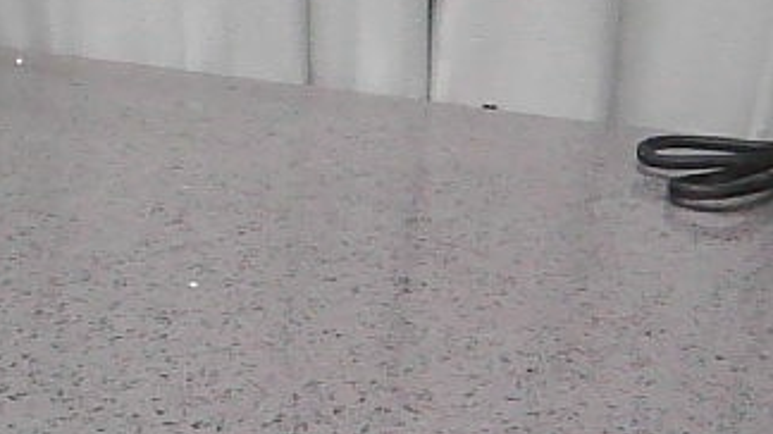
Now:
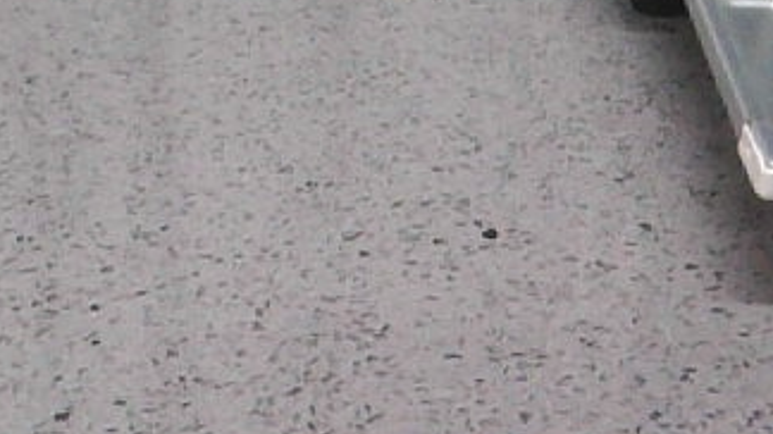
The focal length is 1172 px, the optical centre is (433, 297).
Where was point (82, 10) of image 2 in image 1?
[376, 335]
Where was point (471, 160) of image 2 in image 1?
out of view
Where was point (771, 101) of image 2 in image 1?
out of view
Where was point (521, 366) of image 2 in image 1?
out of view
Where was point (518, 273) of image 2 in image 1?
out of view
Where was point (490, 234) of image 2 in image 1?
out of view
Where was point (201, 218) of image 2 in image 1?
out of view
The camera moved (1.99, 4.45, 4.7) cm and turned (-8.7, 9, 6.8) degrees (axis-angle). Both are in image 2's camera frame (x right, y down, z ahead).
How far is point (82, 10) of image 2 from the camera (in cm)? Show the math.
Same point in image 1: (376, 335)
Lens distortion: small
Corrected for the turn = (376, 335) rotated by (8.7, -9, -6.8) degrees = (182, 173)
Shift in y = 173 - 10 = 163 px
Pixels from centre = 173 - 297 = -124 px
Depth = (focal length * move down - pixels from centre * move ahead) / shift = (1172 * 4.45 - (-124) * 4.7) / 163 = (5215.4 - (-582.8)) / 163 = 5798.2 / 163 = 35.6 cm
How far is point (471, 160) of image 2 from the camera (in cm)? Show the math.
Same point in image 1: out of view, so can't triangulate
Estimated depth ≈ 29.0 cm
